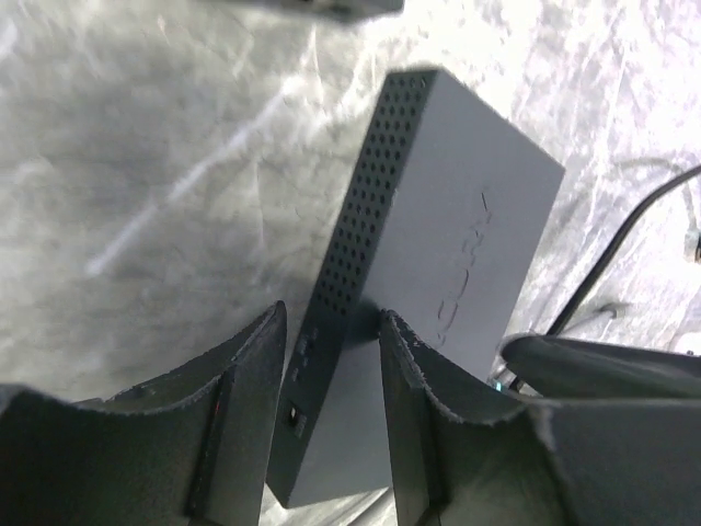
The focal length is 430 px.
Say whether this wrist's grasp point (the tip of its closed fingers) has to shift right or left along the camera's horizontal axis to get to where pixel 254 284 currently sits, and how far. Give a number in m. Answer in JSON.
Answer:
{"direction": "left", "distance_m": 0.026}

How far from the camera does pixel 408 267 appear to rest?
151 mm

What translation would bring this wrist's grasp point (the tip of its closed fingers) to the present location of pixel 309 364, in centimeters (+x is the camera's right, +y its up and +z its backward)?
(-0.8, -1.8, -0.5)

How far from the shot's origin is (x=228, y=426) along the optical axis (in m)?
0.082

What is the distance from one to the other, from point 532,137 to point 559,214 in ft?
0.202

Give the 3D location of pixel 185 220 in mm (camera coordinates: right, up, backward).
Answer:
(-48, 13, -125)

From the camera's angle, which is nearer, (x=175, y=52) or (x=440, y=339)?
(x=175, y=52)

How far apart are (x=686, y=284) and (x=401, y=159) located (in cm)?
49.9

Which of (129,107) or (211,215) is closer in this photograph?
(129,107)

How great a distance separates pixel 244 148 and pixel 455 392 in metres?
0.093

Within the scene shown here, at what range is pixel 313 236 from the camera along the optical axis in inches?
6.07

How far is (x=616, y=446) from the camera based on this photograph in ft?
0.104

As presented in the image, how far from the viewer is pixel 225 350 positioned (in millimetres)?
102

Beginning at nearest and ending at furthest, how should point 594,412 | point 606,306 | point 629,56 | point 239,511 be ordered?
point 594,412, point 239,511, point 629,56, point 606,306

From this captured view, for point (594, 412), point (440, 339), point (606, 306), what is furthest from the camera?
point (606, 306)

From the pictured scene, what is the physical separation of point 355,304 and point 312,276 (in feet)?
0.081

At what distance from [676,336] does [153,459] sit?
627mm

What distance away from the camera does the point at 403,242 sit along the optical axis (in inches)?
5.75

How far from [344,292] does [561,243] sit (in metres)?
0.184

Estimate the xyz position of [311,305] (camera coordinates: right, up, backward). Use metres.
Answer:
(-0.014, -0.015, -0.160)

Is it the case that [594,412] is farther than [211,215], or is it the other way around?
[211,215]

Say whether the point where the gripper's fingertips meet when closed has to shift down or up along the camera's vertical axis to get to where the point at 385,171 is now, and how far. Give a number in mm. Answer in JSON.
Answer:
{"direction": "up", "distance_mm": 49}

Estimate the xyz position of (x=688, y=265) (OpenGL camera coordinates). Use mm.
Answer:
(370, 0, -462)

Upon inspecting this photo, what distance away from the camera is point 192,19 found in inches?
4.38

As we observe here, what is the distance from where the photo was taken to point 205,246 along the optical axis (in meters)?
0.131

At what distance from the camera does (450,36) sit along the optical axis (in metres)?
0.166

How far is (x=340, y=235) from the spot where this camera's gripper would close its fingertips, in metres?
0.030
